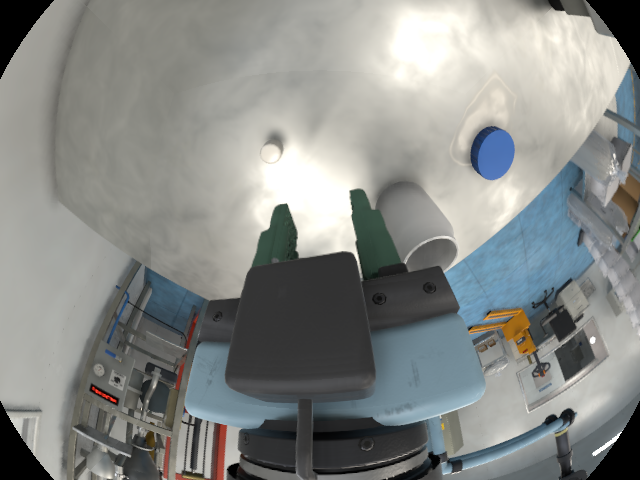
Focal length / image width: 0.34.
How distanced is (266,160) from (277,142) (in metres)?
0.022

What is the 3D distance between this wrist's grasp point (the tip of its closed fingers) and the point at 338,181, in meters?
0.099

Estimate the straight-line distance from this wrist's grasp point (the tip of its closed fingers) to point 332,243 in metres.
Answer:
0.149

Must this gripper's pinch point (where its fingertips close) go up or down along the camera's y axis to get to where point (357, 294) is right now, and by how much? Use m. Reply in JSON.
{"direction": "down", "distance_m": 0.032}

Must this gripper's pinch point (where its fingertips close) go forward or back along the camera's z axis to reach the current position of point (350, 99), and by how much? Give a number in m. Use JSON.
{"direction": "forward", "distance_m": 0.023}

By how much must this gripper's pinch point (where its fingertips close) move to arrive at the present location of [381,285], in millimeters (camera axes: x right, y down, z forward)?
(20, 36, -86)

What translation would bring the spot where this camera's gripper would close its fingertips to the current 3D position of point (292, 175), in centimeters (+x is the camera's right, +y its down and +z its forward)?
(-3.2, -5.2, 7.8)

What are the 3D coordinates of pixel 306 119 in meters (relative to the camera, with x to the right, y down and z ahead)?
(-0.014, -0.121, 0.194)

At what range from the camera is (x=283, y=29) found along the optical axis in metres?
0.130

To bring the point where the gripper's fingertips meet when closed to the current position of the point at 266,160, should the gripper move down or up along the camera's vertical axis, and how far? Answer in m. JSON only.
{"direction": "up", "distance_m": 0.058}

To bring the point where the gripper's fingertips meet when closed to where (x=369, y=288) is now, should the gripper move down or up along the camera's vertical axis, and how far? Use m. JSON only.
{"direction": "down", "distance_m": 0.037}

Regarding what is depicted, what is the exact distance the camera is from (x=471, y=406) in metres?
2.866

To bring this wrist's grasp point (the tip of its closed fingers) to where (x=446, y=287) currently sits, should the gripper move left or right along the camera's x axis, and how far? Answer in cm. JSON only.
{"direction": "right", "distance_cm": 4.1}

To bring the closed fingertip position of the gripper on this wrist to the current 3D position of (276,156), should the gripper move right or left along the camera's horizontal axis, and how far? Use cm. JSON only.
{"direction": "left", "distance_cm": 4.4}

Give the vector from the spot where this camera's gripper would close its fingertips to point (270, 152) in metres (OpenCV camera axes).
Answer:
(-0.050, -0.065, 0.038)

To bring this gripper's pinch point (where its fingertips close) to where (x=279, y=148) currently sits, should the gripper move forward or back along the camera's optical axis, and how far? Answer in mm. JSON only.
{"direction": "forward", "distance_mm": 38}

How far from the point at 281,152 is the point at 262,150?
0.062ft

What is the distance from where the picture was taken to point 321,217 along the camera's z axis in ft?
0.898

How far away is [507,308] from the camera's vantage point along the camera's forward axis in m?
2.246

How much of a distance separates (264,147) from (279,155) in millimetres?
17
